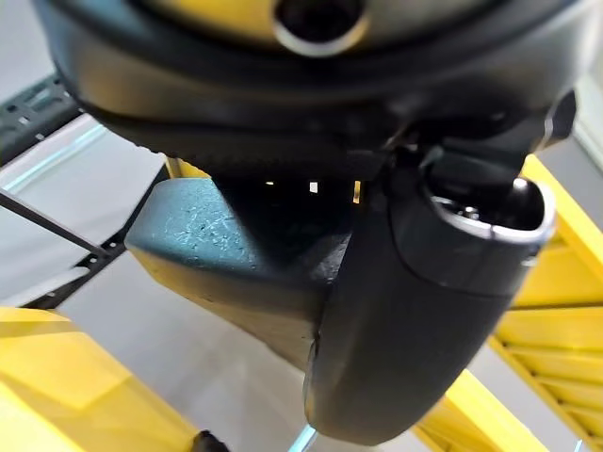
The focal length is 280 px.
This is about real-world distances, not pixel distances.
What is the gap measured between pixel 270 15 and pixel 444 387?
0.278ft

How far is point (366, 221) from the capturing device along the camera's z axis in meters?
0.06

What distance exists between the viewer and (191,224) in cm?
8.5

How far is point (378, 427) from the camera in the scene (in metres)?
0.09

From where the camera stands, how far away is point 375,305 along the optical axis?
6.3 cm

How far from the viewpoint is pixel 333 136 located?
0.172 feet

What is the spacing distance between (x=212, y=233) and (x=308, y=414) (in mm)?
68

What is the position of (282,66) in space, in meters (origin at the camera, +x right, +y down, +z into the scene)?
(-0.005, -0.027, 0.045)

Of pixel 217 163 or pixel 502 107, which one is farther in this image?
pixel 217 163

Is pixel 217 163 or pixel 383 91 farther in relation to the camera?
pixel 217 163

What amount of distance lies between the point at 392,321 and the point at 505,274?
2.4 centimetres

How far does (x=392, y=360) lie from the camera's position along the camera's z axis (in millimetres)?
69

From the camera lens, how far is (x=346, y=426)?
0.09 m

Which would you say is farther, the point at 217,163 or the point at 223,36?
the point at 217,163

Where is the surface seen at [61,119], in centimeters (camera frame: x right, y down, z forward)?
(-31.0, -14.8, 35.6)

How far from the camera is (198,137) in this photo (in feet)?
0.19

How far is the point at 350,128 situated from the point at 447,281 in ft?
0.11

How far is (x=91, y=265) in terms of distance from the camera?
2.152ft

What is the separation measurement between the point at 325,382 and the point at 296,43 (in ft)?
0.26

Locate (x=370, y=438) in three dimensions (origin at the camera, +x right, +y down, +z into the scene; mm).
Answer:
(18, 63, 90)

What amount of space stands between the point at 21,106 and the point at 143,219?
431mm
